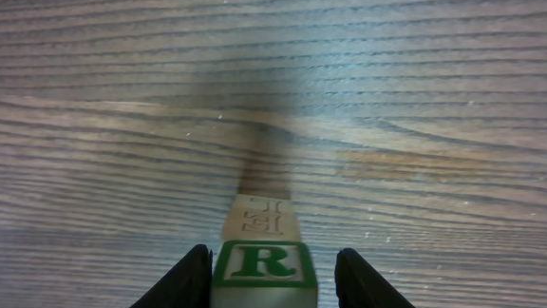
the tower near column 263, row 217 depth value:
137 mm
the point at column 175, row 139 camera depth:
165 mm
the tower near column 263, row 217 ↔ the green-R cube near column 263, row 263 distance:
43 mm
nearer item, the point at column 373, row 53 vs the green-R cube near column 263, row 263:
The green-R cube near column 263, row 263
